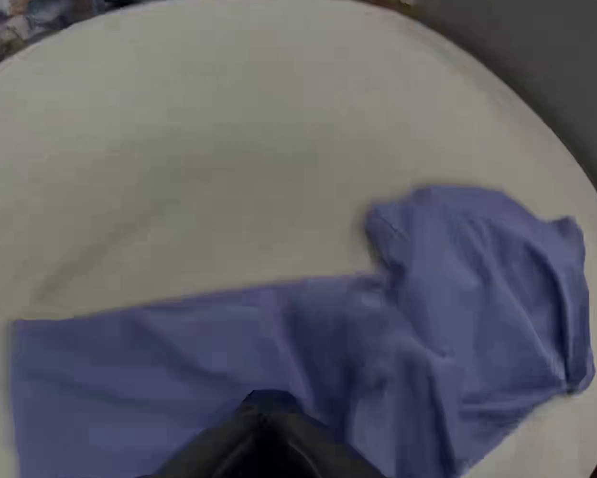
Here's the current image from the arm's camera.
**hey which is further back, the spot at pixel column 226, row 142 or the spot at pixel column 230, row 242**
spot at pixel column 226, row 142

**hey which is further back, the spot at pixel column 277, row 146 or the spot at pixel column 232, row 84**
spot at pixel column 232, row 84

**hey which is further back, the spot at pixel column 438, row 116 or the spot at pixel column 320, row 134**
spot at pixel column 438, row 116

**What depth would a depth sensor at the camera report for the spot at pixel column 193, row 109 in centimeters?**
22.8

